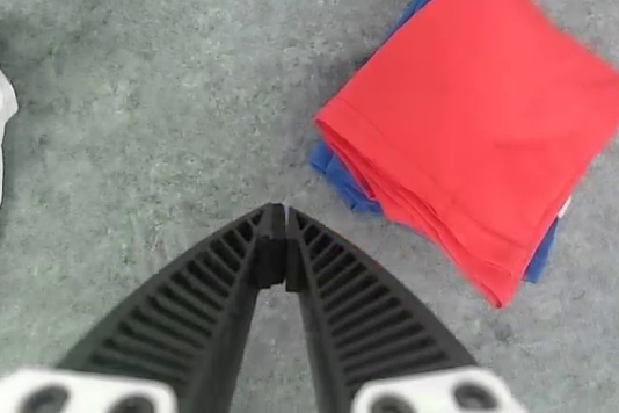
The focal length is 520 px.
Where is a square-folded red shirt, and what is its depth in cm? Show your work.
Pixel: (471, 125)
Edges: (385, 44), (565, 199)
Apparent size = √((565 − 385)² + (199 − 44)²) = 238 px
True size ≈ 14.3 cm
Distance = focal length × true size ÷ apparent size = 520 × 14.3 ÷ 238 = 31.2 cm
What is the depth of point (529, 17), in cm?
33.3
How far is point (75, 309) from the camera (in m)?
0.287
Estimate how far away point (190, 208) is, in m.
0.308
